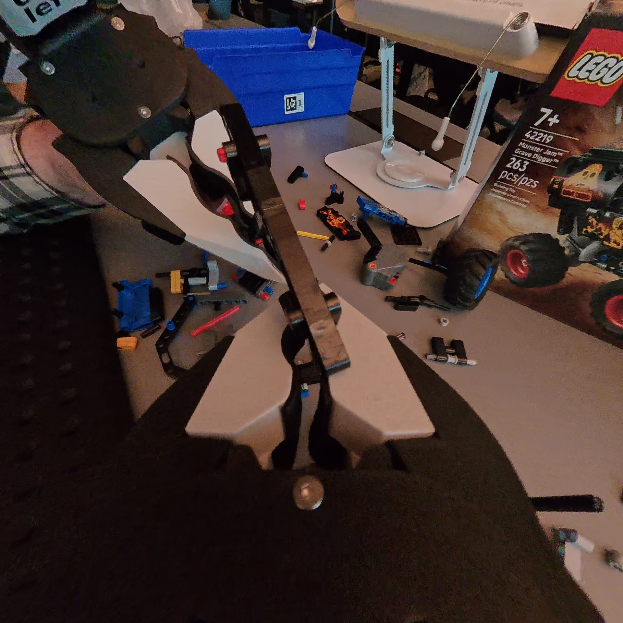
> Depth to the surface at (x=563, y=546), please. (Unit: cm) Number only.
15.2
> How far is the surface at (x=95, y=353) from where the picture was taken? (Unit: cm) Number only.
19.4
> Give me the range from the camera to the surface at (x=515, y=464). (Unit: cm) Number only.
18.1
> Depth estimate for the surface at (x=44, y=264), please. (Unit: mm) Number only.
240
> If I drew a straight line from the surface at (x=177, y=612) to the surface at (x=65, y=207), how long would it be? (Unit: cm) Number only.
30.3
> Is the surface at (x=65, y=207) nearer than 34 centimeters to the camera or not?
Yep
